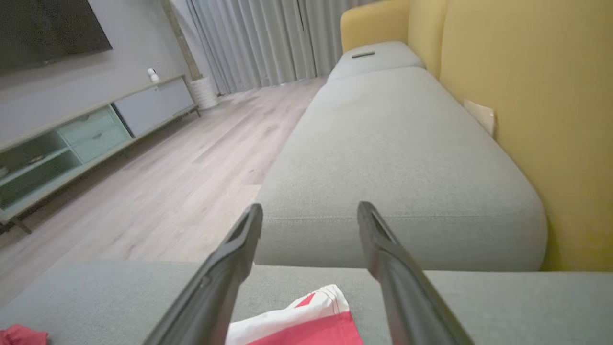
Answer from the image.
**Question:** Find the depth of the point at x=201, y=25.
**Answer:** 3.251 meters

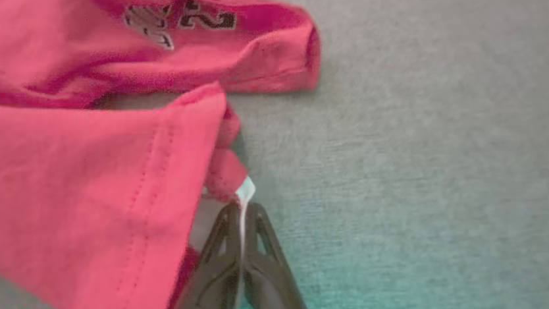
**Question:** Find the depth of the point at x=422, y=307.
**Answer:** 0.100 meters

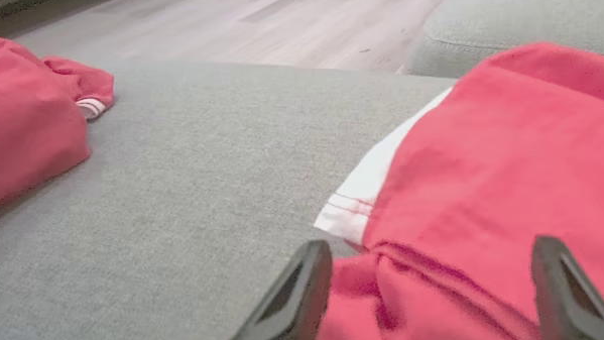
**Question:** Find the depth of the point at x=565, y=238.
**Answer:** 0.120 meters

